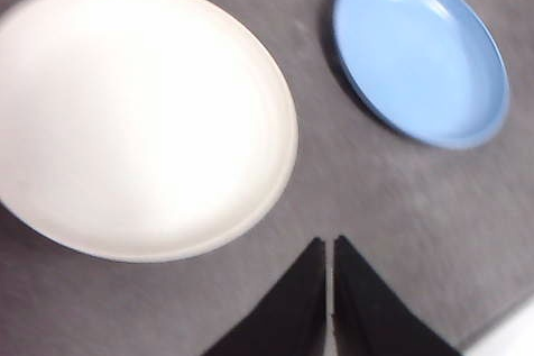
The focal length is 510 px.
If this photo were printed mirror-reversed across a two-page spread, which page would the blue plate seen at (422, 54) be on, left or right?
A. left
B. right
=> A. left
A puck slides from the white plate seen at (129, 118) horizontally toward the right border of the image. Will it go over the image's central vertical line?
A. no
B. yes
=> B. yes
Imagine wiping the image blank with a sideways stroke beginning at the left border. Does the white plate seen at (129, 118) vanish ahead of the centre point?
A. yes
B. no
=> A. yes
